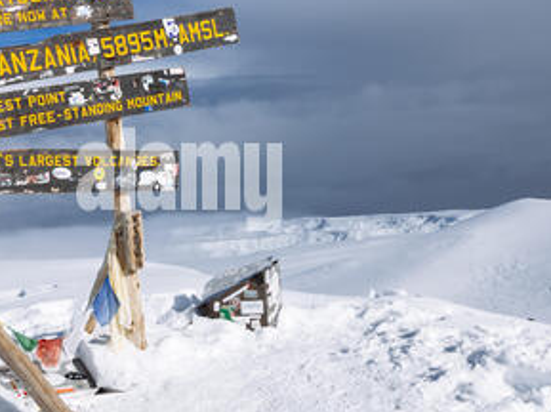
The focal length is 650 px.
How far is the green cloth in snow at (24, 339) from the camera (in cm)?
640.8
